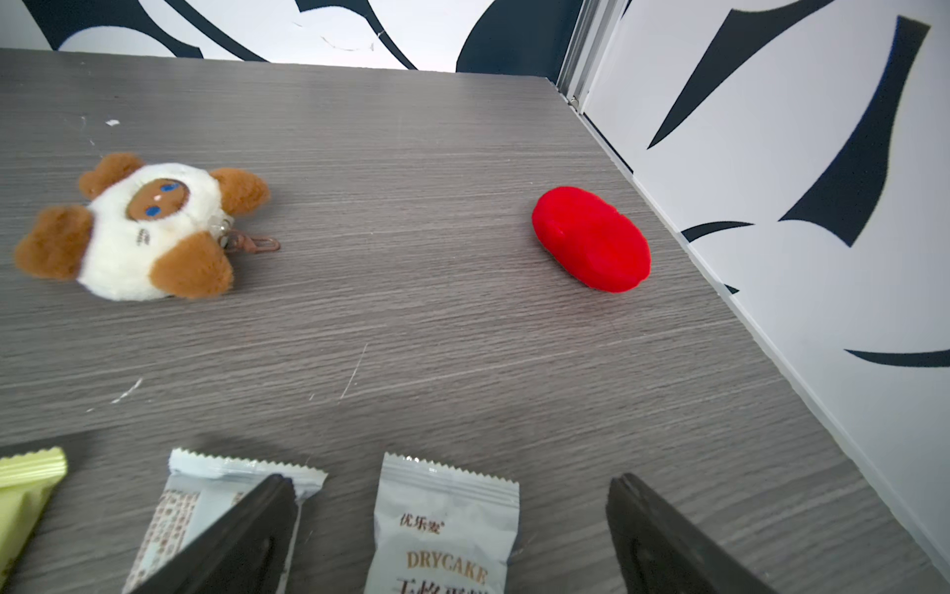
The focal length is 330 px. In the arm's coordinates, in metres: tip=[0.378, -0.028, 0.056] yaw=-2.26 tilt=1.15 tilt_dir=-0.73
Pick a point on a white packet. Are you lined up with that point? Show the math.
White packet: pixel (444, 535)
Where the gripper would land, going straight down: (453, 513)
Gap right in the picture ≈ -0.003 m
Gap up in the picture ≈ -0.007 m
Picture right, in the arm's axes = (cos(yaw), sin(yaw)) = (cos(-2.26), sin(-2.26)) = (-0.636, -0.772)
Picture up, in the arm's axes = (-sin(yaw), cos(yaw)) = (0.772, -0.636)
Move = gap right × picture right + gap up × picture up = -0.003 × (-0.636, -0.772) + (-0.007) × (0.772, -0.636) = (-0.003, 0.007) m
New position = tip + move = (0.378, -0.028) + (-0.003, 0.007) = (0.375, -0.021) m
Distance to move = √((-0.003)² + 0.007²) = 0.008 m
Lined up (within 0.02 m)? 0.008 < 0.02, so yes
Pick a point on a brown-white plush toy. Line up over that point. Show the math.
Brown-white plush toy: pixel (144, 231)
Where the gripper would land, going straight down: (453, 513)
Gap right in the picture ≈ -0.142 m
Gap up in the picture ≈ 0.090 m
Picture right, in the arm's axes = (cos(yaw), sin(yaw)) = (cos(-2.26), sin(-2.26)) = (-0.636, -0.772)
Picture up, in the arm's axes = (-sin(yaw), cos(yaw)) = (0.772, -0.636)
Move = gap right × picture right + gap up × picture up = -0.142 × (-0.636, -0.772) + 0.090 × (0.772, -0.636) = (0.160, 0.052) m
New position = tip + move = (0.378, -0.028) + (0.160, 0.052) = (0.538, 0.024) m
Distance to move = √(0.160² + 0.052²) = 0.168 m
Already lined up (within 0.02 m)? 0.168 ≥ 0.02, so no
